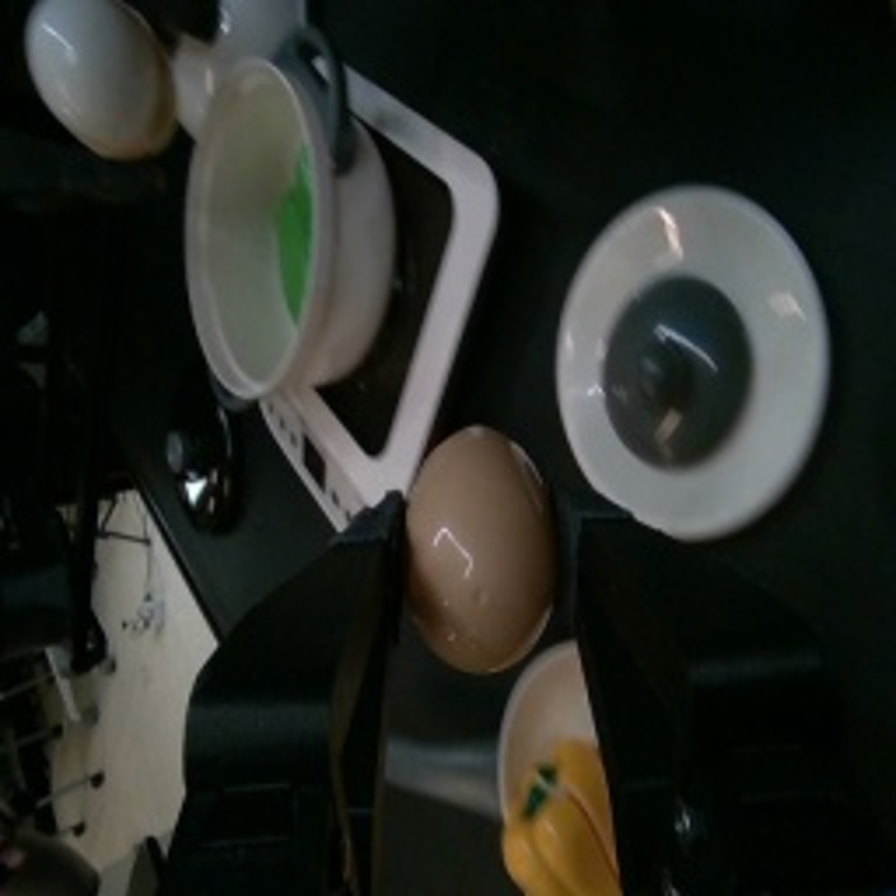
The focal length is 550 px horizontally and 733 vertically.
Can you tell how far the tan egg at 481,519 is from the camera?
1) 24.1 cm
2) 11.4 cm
2
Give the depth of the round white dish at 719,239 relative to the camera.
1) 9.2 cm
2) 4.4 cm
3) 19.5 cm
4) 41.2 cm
3
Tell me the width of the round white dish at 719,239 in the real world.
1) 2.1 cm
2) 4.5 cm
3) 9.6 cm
3
